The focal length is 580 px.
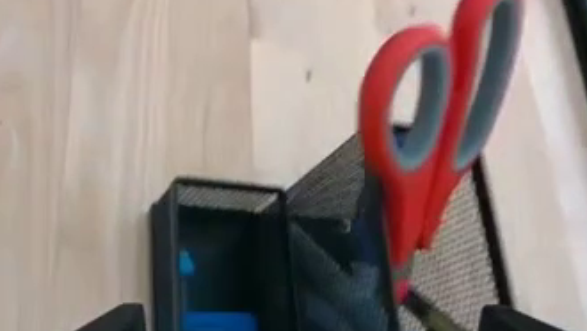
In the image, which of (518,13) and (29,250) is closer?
(518,13)

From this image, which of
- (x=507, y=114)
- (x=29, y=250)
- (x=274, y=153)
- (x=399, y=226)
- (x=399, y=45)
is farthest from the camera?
(x=507, y=114)

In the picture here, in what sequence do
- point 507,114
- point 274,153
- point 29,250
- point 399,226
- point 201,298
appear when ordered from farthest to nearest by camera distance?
point 507,114
point 274,153
point 201,298
point 29,250
point 399,226

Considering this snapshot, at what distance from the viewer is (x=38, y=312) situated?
217 millimetres

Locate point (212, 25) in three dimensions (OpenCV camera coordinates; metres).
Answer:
(-0.045, -0.075, 0.318)

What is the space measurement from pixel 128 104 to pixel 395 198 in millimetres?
144

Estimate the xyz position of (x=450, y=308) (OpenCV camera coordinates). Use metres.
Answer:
(0.054, 0.050, 0.199)

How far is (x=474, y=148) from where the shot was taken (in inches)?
7.81

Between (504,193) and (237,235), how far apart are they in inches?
7.86

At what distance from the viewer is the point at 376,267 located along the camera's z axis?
19.7cm

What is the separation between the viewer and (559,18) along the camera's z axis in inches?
19.75

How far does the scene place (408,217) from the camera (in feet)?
0.650

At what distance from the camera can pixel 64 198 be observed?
240mm

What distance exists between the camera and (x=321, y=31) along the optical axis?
359mm

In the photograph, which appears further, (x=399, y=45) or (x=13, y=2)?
(x=13, y=2)

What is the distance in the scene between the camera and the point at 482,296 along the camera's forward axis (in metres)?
0.196

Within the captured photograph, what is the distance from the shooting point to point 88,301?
0.228m

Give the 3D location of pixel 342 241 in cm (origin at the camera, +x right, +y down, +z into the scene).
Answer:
(1.8, 2.9, 21.4)

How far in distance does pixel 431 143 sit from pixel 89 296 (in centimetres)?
14.8

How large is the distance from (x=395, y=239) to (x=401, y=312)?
0.084 feet

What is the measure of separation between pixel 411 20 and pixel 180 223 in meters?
0.231

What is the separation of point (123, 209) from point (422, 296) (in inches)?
5.28
